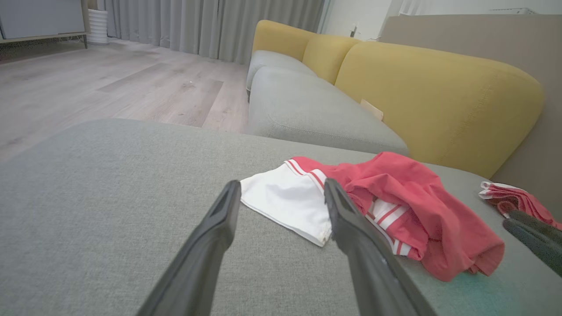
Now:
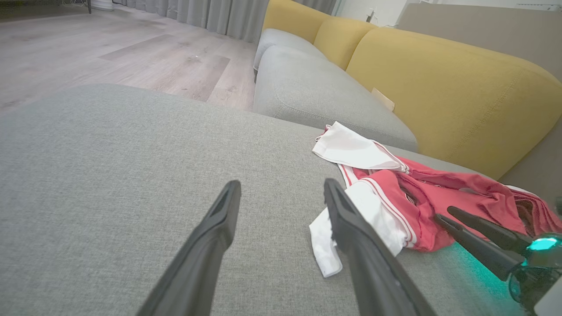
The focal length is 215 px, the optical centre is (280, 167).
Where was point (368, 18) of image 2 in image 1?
[352, 33]
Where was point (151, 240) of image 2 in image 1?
[159, 261]
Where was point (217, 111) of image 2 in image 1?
[212, 136]
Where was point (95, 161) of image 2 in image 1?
[104, 193]
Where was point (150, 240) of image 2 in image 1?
[158, 261]
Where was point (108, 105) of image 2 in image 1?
[112, 140]
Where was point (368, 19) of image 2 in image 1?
[351, 34]
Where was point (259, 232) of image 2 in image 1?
[256, 247]
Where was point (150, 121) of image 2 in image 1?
[151, 152]
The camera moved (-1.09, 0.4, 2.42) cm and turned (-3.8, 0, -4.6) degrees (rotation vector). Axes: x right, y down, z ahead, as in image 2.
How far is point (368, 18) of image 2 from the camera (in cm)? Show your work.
Same point in image 1: (352, 33)
Lens distortion: small
With the camera's turn undone = (352, 33) rotated by (3.8, 0, 4.6) degrees = (367, 19)
Disparity in x = 367 - 368 = -1 px, too small to triangulate
Depth by eye ≈ 203.2 cm
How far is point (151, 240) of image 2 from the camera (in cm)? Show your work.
Same point in image 1: (159, 261)
Lens distortion: small
With the camera's turn undone = (159, 261) rotated by (3.8, 0, 4.6) degrees = (156, 235)
Disparity in x = 156 - 151 = 5 px, too small to triangulate
Depth by eye ≈ 16.8 cm
